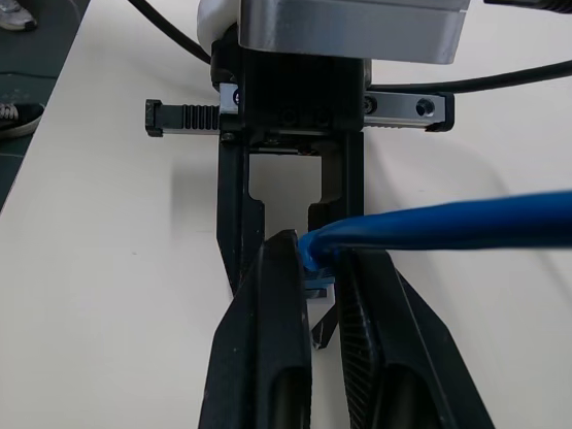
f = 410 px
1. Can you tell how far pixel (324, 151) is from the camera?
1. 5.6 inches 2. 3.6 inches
1
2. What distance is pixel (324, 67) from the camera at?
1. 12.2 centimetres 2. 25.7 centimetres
1
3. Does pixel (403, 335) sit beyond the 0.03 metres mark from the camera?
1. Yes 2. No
1
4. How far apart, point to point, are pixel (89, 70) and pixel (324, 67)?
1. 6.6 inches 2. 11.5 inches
1
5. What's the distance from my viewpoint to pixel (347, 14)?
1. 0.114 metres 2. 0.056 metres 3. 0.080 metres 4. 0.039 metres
3
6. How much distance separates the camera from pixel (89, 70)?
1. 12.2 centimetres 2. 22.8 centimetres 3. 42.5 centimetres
2
